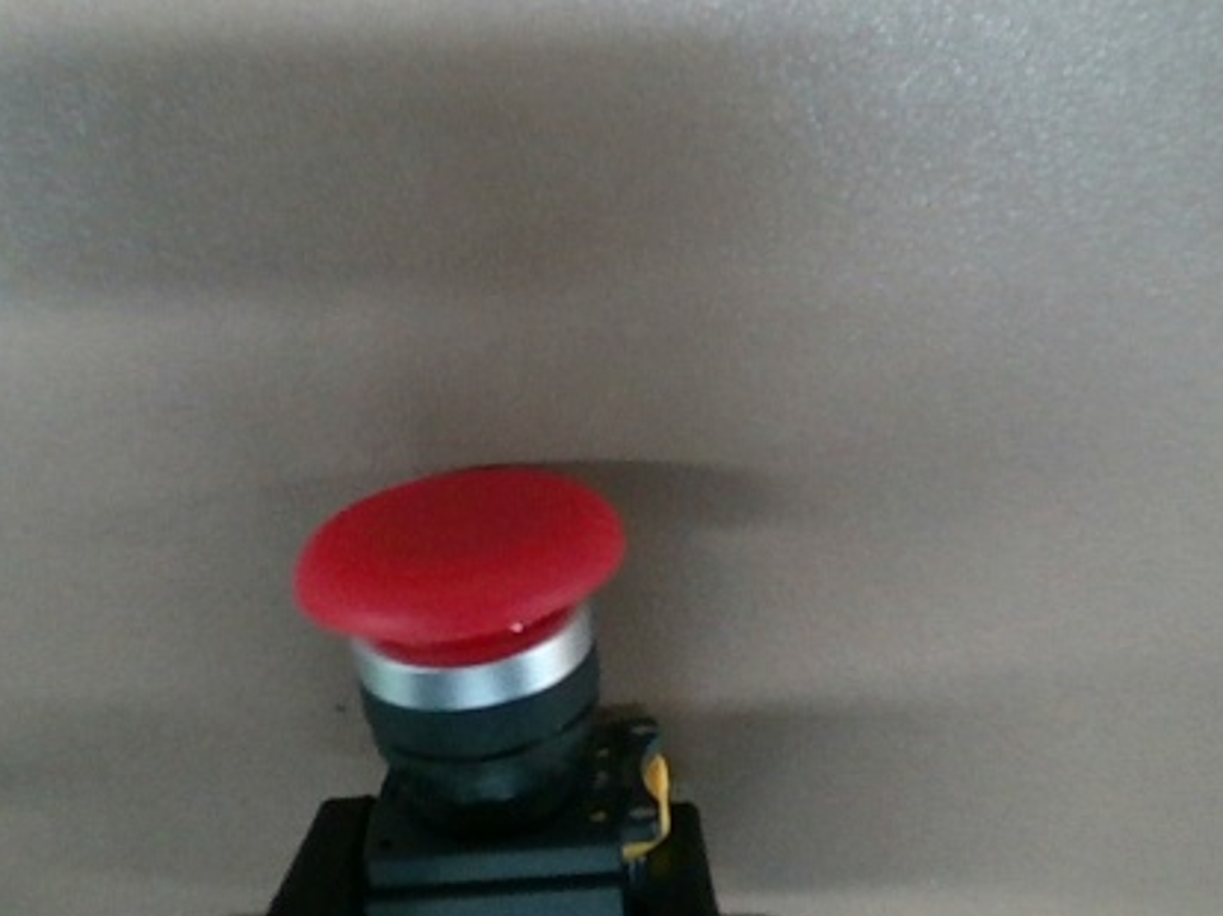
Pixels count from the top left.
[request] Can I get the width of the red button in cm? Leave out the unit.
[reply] 3.9
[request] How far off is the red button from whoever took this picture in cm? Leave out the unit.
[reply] 13.0
